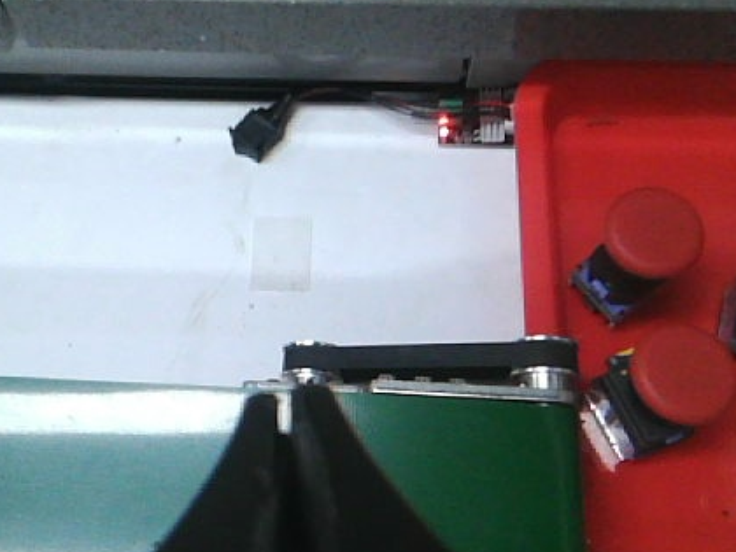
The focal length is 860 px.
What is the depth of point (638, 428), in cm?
34.8
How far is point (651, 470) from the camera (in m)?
0.37
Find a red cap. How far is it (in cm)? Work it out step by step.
Pixel: (682, 372)
Opposite edges: (662, 416), (703, 333)
Size in the image = sqrt((703 - 662)**2 + (416 - 333)**2) = 93 px
Physical size ~ 3.5 cm
Distance = focal length * physical size / size in the image = 860 * 3.5 / 93 = 32.4 cm
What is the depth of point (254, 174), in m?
0.46
